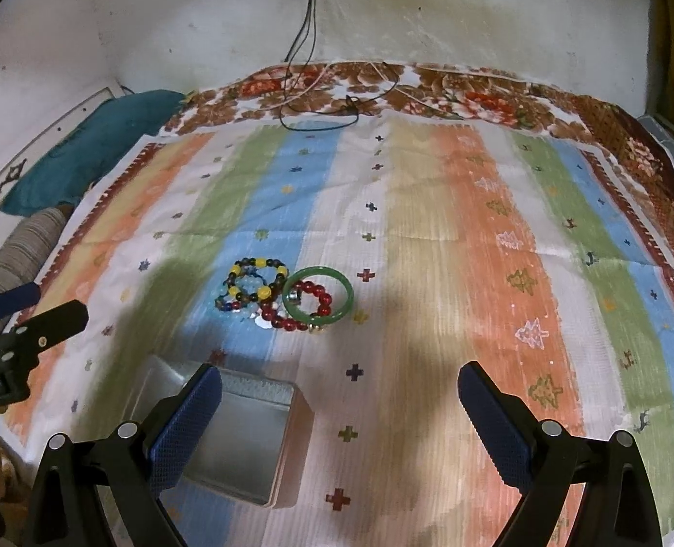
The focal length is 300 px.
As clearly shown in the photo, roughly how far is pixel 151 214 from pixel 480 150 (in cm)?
63.6

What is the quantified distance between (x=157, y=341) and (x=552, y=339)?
0.439 m

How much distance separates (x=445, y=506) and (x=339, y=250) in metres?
0.291

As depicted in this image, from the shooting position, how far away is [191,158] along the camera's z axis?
1.939 ft

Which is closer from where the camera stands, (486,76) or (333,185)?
(333,185)

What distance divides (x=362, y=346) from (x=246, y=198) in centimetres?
31.3

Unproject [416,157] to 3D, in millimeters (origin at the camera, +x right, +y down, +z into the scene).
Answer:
(140, -207, 488)

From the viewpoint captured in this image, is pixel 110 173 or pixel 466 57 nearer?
pixel 110 173

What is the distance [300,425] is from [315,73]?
942mm

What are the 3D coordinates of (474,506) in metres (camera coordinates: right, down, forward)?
(0.108, 0.183, 0.163)

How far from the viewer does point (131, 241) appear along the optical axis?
42.0 cm

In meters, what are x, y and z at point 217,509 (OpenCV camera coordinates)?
(-0.102, 0.195, 0.175)

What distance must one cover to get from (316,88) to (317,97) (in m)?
0.062

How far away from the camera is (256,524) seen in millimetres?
167

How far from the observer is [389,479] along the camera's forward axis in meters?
0.190

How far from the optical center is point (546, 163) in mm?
475

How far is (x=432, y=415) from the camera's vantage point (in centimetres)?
22.2

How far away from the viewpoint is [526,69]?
635 mm

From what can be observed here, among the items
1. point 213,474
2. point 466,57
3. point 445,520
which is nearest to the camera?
point 445,520

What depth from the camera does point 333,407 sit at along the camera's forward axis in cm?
23.8

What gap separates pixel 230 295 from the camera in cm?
31.8

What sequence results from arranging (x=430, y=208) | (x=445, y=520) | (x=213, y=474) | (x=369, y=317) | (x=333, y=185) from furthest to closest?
(x=333, y=185) > (x=430, y=208) > (x=369, y=317) > (x=213, y=474) > (x=445, y=520)

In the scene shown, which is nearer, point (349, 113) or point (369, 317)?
point (369, 317)
